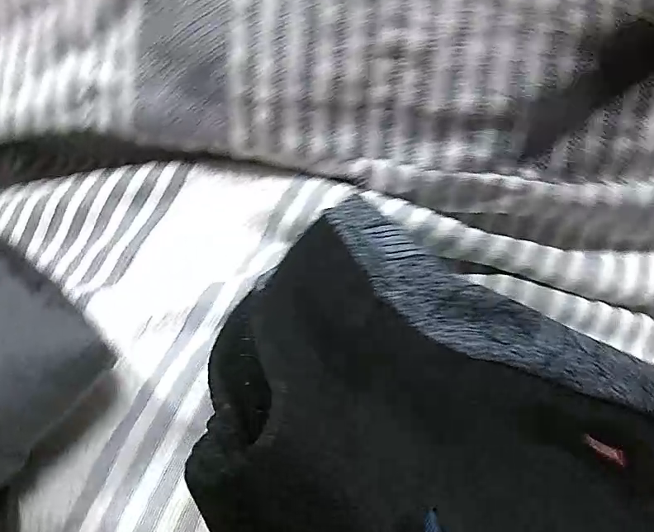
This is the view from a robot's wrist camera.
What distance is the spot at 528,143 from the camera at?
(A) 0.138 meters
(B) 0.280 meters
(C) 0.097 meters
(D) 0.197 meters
D
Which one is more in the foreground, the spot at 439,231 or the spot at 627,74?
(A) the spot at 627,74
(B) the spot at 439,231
A
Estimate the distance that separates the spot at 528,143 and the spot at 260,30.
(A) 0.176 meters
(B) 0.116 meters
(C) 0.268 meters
B
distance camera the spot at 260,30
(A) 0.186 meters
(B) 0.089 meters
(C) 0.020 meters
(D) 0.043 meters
A
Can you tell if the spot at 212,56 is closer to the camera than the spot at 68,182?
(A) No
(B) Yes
B
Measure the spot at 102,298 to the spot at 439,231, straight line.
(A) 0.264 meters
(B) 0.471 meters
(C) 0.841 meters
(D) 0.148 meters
D
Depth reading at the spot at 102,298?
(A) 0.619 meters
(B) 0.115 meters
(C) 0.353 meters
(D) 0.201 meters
D
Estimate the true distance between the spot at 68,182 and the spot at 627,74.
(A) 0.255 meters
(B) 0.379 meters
A
